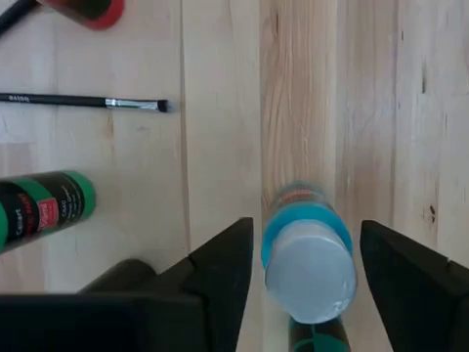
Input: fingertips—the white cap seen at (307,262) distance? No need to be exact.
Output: 0.02 metres
